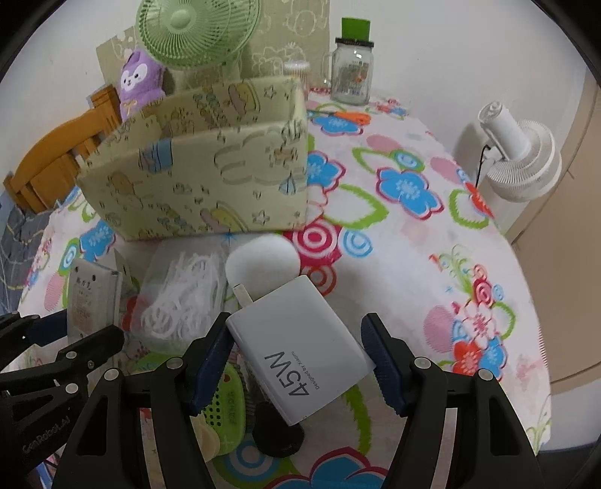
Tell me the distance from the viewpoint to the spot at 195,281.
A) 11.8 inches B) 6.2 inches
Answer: B
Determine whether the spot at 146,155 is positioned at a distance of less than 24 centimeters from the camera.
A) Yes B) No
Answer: A
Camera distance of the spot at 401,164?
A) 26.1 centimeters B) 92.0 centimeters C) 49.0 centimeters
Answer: A
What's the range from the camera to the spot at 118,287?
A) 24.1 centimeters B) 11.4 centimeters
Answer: B
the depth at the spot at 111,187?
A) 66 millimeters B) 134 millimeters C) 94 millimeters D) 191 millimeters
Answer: B
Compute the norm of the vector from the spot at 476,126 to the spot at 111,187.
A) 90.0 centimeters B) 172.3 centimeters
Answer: A
